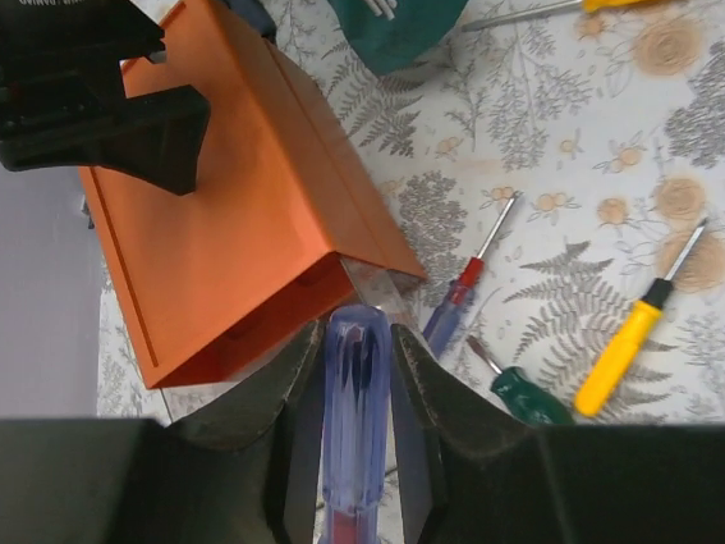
How far back from the lens is the spot at pixel (119, 209) in cm? Digits only.
35.8
The spot at pixel (584, 223) — depth in cm? Digits only.
34.6
Could you figure out which of the spot at pixel (457, 140) and the spot at pixel (535, 385) is farther away?
spot at pixel (457, 140)
What distance separates the spot at pixel (457, 140) from the spot at pixel (584, 223) in cm? Digits only.
11.8
Tell me how far into the scene the spot at pixel (638, 229) sits, measured from the camera. Report lengths in cm. Digits only.
32.9
